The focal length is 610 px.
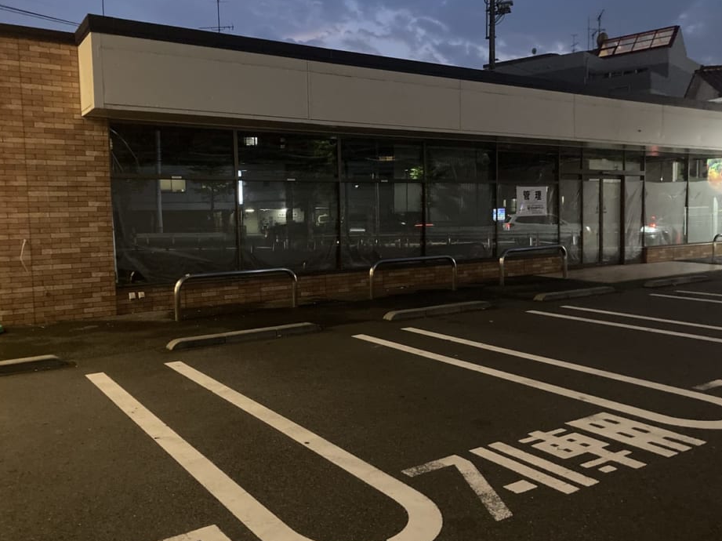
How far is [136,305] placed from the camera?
9.43 m

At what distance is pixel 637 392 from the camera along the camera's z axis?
563 cm

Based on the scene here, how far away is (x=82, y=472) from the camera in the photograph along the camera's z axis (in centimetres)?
397

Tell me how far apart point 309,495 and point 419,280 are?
9080 mm

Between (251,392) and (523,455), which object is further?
(251,392)

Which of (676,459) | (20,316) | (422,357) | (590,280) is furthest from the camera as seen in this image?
(590,280)

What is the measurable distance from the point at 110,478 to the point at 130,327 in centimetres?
497

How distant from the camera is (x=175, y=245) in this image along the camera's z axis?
9930mm

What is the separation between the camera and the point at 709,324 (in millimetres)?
8783

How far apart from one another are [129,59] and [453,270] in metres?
6.58

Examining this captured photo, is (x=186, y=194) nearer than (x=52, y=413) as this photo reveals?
No

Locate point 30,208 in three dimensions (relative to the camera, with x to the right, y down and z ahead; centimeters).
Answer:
(-465, -88, 844)

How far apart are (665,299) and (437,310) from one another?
4.49 m

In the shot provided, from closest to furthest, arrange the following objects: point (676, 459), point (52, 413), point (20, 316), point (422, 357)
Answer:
point (676, 459) → point (52, 413) → point (422, 357) → point (20, 316)

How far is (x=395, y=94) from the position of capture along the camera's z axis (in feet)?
35.6

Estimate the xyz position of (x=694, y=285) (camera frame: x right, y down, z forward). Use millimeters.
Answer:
(6969, 319, 12909)

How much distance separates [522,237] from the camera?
14323mm

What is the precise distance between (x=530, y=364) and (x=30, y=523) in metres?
4.99

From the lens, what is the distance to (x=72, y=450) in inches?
171

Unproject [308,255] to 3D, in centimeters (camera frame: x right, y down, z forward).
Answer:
(-98, -27, 1131)

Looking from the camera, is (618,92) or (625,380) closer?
(625,380)

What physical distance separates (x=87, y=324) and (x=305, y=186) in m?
4.47

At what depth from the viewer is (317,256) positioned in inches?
450
